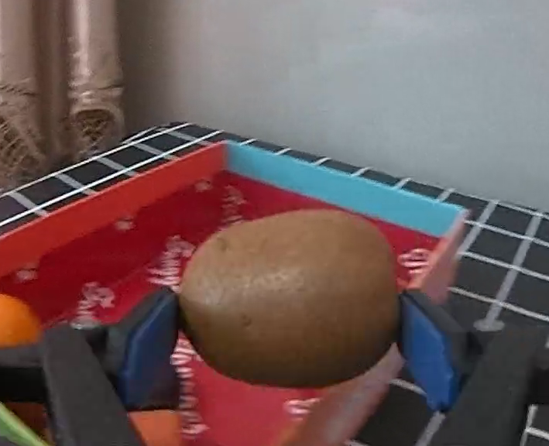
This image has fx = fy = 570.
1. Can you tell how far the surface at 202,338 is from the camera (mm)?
127 millimetres
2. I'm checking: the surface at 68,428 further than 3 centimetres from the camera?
yes
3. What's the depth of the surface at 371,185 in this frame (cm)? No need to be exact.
34 centimetres
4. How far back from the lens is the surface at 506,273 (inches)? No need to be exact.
14 inches
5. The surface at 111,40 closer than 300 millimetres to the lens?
no
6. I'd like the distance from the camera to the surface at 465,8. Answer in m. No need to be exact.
0.45 metres
